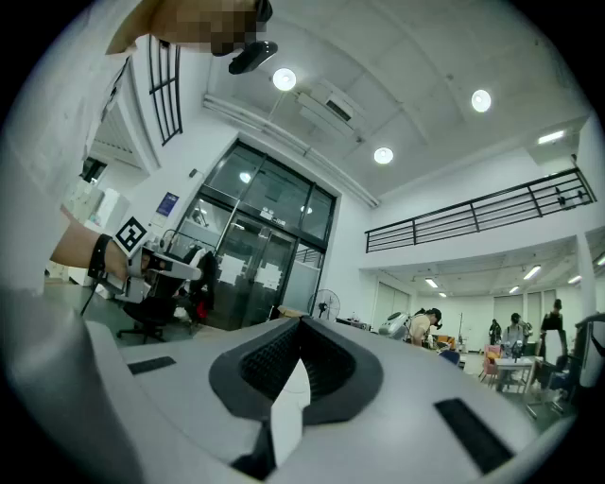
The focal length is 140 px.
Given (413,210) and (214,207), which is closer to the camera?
(214,207)

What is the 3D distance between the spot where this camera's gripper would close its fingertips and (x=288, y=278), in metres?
3.426

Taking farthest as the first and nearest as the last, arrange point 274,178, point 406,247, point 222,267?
point 274,178
point 406,247
point 222,267

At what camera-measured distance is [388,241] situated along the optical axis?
3954 mm

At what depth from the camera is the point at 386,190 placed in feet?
14.735

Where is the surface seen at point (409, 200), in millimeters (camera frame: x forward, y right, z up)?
(3745, 3391, 1479)

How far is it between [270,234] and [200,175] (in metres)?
2.140

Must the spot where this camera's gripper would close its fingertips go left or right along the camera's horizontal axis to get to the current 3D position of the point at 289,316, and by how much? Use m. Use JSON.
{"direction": "left", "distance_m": 0.248}

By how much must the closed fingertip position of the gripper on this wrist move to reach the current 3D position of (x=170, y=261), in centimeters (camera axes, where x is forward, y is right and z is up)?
(10.5, -24.0, 2.8)

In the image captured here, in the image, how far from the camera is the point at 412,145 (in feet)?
10.713

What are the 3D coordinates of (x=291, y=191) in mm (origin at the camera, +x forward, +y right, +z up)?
(4132, -313, 1706)

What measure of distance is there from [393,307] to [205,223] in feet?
24.513

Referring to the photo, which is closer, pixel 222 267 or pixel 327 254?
pixel 222 267

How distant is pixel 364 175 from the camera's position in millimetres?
4881

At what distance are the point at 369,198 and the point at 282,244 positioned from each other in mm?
3706

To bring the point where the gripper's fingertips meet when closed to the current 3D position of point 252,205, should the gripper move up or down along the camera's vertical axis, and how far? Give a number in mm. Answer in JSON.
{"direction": "up", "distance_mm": 1131}

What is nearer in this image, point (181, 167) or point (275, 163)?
point (181, 167)

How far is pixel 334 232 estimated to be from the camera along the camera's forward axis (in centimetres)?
420.5

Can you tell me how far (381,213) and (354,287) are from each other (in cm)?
280.8

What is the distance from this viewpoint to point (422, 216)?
10.263 feet

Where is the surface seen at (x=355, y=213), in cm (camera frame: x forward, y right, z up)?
(479.8, 191.1, 122.9)

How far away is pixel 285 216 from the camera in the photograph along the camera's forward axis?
384.7 centimetres

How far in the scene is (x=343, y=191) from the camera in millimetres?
4673

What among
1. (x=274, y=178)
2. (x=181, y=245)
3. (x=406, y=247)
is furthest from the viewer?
(x=274, y=178)

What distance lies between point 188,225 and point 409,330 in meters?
4.196

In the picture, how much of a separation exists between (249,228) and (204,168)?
1747 mm

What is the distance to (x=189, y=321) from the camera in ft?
6.619
